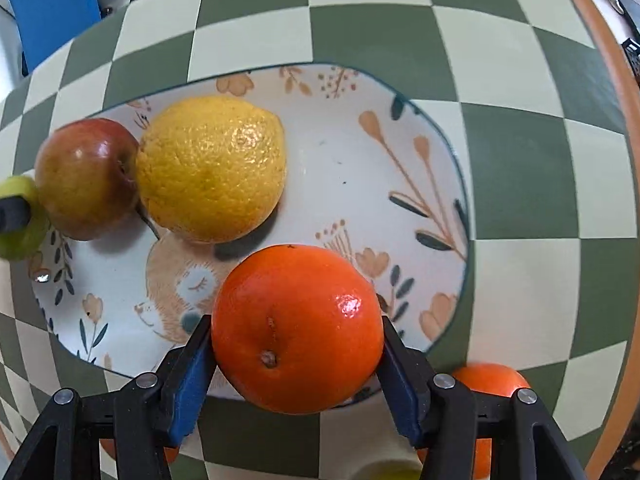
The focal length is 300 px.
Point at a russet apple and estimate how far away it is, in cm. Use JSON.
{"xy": [86, 170], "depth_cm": 10.8}
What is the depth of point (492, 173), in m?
0.131
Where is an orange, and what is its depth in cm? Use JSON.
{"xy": [297, 325], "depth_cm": 8.0}
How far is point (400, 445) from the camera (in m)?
0.140
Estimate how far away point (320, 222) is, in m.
0.140
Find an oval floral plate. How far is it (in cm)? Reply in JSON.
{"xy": [373, 186], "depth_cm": 13.4}
